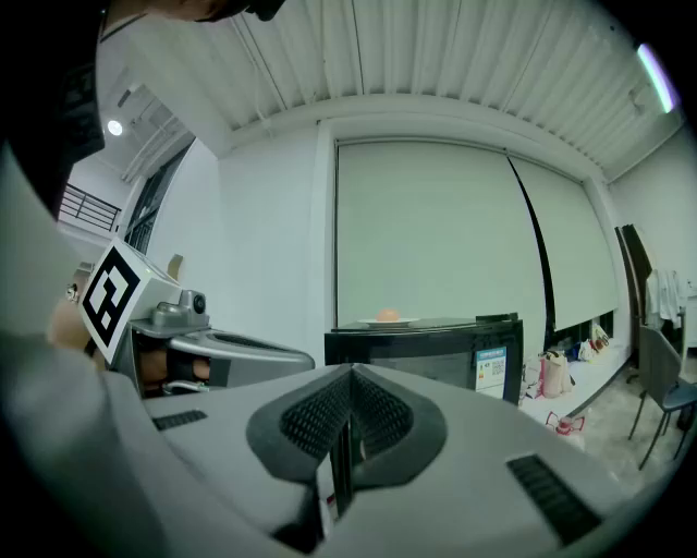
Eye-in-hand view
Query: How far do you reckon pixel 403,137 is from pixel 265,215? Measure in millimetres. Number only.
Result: 1343
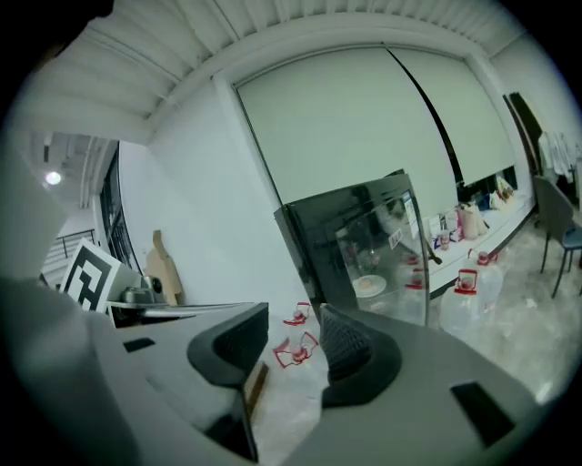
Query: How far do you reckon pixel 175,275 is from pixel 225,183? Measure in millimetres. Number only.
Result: 1136
